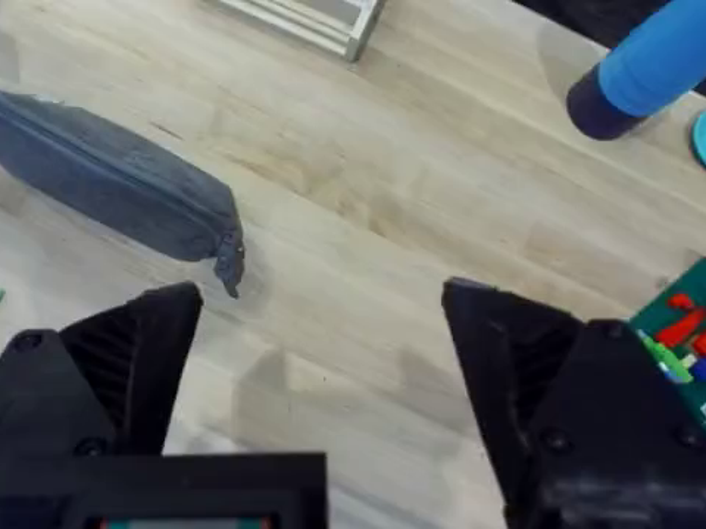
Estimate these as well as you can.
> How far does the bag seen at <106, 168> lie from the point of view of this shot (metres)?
Looks like 0.391 metres.
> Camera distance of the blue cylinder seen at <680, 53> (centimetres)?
The depth is 45.6 centimetres.
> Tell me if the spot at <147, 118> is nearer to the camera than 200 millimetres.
No
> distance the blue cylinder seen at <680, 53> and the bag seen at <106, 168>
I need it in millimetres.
Estimated: 467 millimetres.
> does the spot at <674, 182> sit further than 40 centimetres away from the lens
Yes
